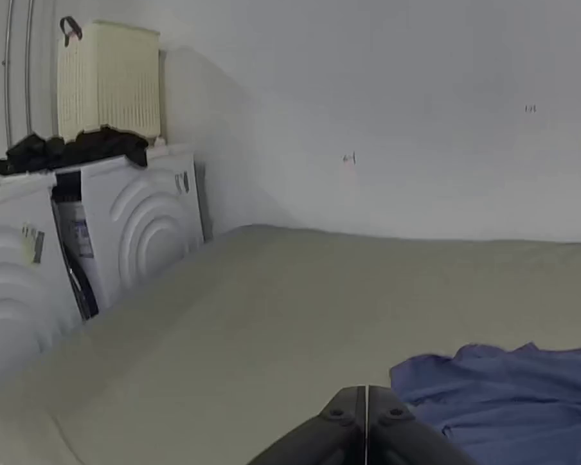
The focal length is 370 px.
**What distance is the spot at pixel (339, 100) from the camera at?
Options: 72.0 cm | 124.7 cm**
124.7 cm

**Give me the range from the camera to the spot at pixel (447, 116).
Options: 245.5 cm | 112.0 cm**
112.0 cm

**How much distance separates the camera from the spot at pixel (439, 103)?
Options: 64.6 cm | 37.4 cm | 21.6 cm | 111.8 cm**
111.8 cm

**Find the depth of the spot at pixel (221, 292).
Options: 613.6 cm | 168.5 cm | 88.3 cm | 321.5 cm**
88.3 cm

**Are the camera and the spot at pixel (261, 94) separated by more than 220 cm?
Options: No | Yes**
No

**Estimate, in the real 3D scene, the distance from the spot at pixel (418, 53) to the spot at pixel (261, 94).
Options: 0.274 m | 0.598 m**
0.598 m

